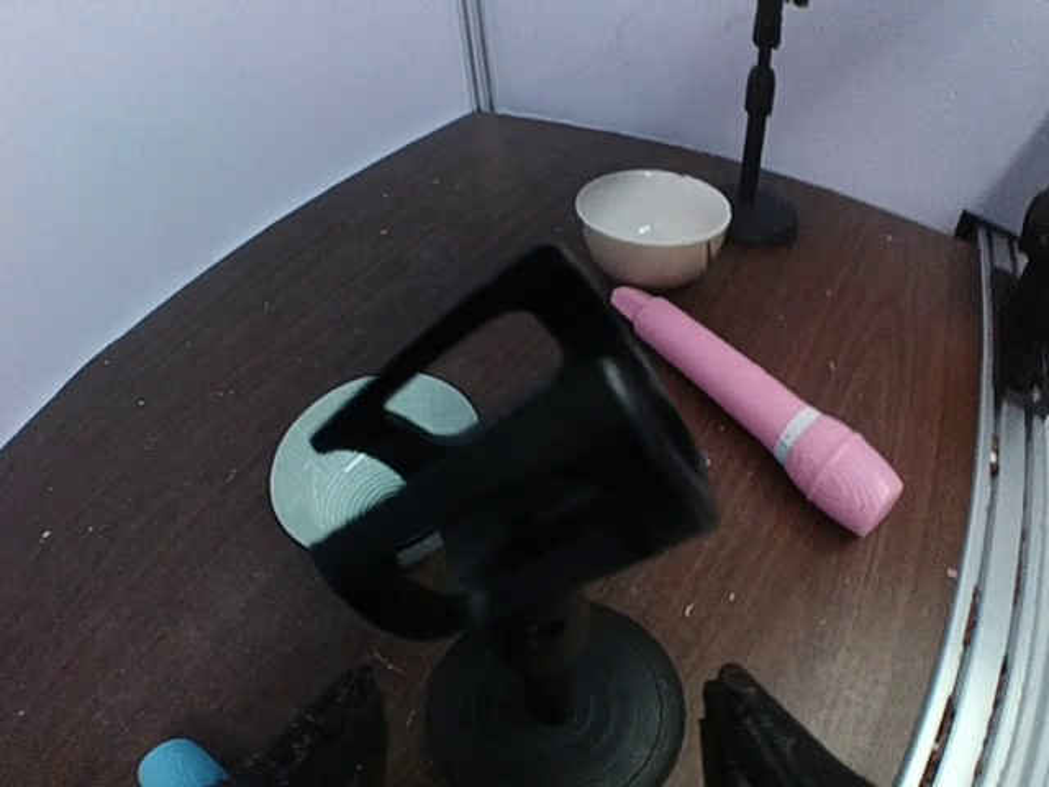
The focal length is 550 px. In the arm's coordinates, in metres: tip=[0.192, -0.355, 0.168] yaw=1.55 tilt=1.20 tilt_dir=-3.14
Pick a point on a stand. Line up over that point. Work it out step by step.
Stand: pixel (559, 714)
Where the gripper would land: (567, 775)
Gap right in the picture: about -0.002 m
Gap up in the picture: about 0.024 m
Picture right, in the arm's axes = (cos(yaw), sin(yaw)) = (cos(1.55), sin(1.55)) = (0.021, 1.000)
Picture up, in the arm's axes = (-sin(yaw), cos(yaw)) = (-1.000, 0.021)
Move = gap right * picture right + gap up * picture up = -0.002 * (0.021, 1.000) + 0.024 * (-1.000, 0.021) = (-0.024, -0.001) m
Target = tip + move = (0.192, -0.355) + (-0.024, -0.001) = (0.168, -0.356) m
Distance to move = sqrt((-0.024)^2 + (-0.001)^2) = 0.024 m
Lined up before the move (within 0.02 m)? 0.024 >= 0.02, so no
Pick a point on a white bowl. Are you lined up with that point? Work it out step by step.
White bowl: pixel (653, 225)
Where the gripper would land: (567, 775)
Gap right in the picture: about 0.082 m
Gap up in the picture: about 0.382 m
Picture right, in the arm's axes = (cos(yaw), sin(yaw)) = (cos(1.55), sin(1.55)) = (0.021, 1.000)
Picture up, in the arm's axes = (-sin(yaw), cos(yaw)) = (-1.000, 0.021)
Move = gap right * picture right + gap up * picture up = 0.082 * (0.021, 1.000) + 0.382 * (-1.000, 0.021) = (-0.380, 0.090) m
Target = tip + move = (0.192, -0.355) + (-0.380, 0.090) = (-0.188, -0.265) m
Distance to move = sqrt((-0.380)^2 + 0.090^2) = 0.391 m
Lined up (within 0.02 m)? 0.391 >= 0.02, so no
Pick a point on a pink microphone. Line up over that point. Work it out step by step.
Pink microphone: pixel (828, 459)
Where the gripper would land: (567, 775)
Gap right in the picture: about 0.138 m
Gap up in the picture: about 0.134 m
Picture right, in the arm's axes = (cos(yaw), sin(yaw)) = (cos(1.55), sin(1.55)) = (0.021, 1.000)
Picture up, in the arm's axes = (-sin(yaw), cos(yaw)) = (-1.000, 0.021)
Move = gap right * picture right + gap up * picture up = 0.138 * (0.021, 1.000) + 0.134 * (-1.000, 0.021) = (-0.131, 0.141) m
Target = tip + move = (0.192, -0.355) + (-0.131, 0.141) = (0.061, -0.214) m
Distance to move = sqrt((-0.131)^2 + 0.141^2) = 0.192 m
Lined up before the move (within 0.02 m)? 0.192 >= 0.02, so no
